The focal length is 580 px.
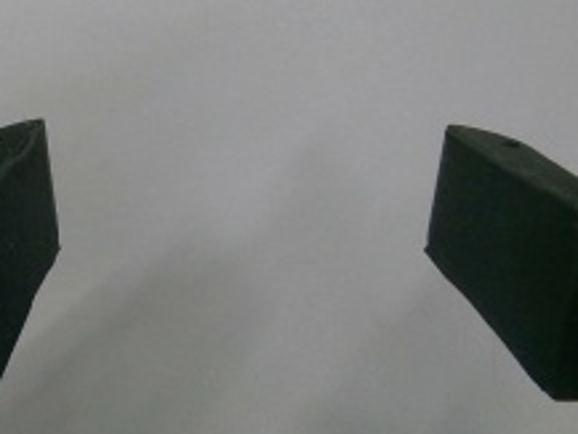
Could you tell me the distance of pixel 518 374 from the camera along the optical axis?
13.8 centimetres

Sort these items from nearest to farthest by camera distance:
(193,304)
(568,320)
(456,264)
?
(568,320) < (456,264) < (193,304)

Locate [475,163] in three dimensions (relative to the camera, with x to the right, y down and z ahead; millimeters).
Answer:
(29, -9, 97)

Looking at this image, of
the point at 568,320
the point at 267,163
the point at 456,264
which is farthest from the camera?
the point at 267,163

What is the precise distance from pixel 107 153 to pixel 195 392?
2.43 inches

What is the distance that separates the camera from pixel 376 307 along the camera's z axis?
0.137 m

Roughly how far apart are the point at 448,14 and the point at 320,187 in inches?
3.06

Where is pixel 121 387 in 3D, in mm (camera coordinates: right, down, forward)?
(-35, 35, 117)

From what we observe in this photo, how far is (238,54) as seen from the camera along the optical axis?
16.2 cm

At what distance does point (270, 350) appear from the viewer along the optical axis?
0.127m

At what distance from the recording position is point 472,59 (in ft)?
0.579

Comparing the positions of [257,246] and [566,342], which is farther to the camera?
[257,246]

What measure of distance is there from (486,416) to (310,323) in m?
0.041

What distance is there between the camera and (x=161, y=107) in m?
0.149

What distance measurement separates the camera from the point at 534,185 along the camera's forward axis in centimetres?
8.7

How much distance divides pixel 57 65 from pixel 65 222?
48 mm

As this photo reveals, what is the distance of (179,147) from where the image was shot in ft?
0.476

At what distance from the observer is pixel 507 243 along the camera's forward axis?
0.302ft

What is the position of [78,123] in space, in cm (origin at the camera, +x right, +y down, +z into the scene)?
(-5.5, -2.4, 14.2)

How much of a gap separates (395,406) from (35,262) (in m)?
0.080

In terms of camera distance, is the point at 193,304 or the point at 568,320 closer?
the point at 568,320

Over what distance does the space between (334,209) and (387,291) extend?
2.3cm
